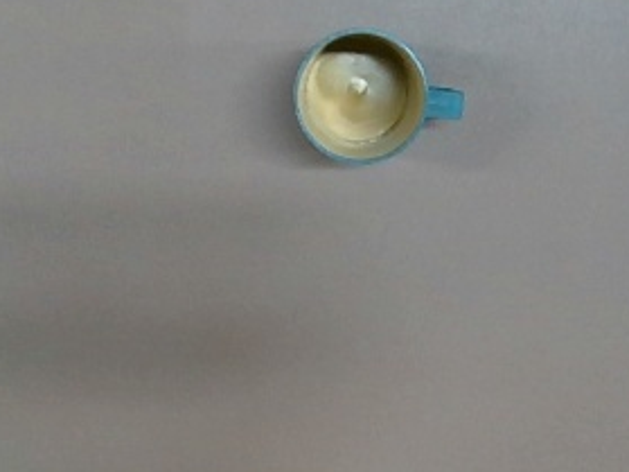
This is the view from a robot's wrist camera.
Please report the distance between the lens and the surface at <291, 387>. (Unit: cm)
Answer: Around 67cm.
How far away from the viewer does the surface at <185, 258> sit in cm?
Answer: It's 66cm away.
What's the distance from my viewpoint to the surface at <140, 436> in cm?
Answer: Estimated at 69cm.
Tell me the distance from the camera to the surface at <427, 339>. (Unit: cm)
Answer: Estimated at 66cm.
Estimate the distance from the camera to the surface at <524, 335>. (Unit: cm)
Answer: Around 66cm.
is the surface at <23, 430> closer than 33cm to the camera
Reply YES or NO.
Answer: NO
